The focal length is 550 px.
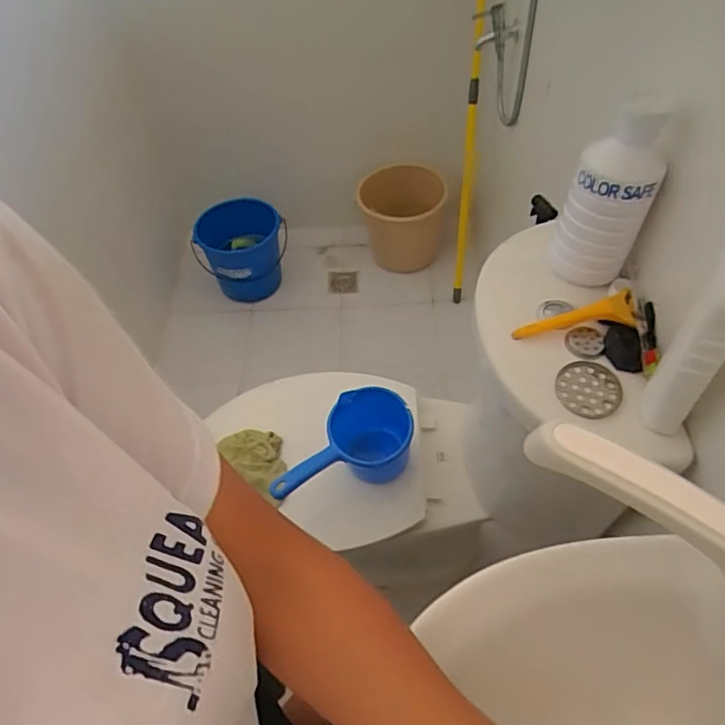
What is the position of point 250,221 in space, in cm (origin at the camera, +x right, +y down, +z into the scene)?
(-35.2, -44.1, 169.4)

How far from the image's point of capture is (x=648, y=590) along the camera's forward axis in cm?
39.8

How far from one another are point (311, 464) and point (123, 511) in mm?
661

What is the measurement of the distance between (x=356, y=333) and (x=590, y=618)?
143.8 centimetres

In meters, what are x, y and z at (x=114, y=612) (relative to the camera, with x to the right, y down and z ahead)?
(-0.091, 0.091, 0.200)

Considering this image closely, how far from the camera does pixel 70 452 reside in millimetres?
189

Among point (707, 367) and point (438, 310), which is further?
point (438, 310)

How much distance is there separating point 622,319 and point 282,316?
4.213ft

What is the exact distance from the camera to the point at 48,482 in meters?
0.184

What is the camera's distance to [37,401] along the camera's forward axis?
0.183 meters

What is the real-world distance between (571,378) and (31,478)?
590mm

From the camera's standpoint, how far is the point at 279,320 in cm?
181.7

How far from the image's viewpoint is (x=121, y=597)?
0.203 m

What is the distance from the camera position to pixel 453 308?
1.768 metres

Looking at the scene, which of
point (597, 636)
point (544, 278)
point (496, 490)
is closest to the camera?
point (597, 636)

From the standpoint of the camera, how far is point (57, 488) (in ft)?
0.607

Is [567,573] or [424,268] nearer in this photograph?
[567,573]

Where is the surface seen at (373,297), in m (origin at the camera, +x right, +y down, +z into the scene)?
(0.034, -0.216, 1.805)

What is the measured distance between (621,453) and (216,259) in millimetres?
1517

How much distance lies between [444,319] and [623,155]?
1.142 meters

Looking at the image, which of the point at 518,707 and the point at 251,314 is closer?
the point at 518,707

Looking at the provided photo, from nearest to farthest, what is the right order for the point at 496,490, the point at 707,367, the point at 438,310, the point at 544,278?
the point at 707,367 → the point at 544,278 → the point at 496,490 → the point at 438,310

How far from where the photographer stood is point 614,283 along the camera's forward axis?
0.724 m
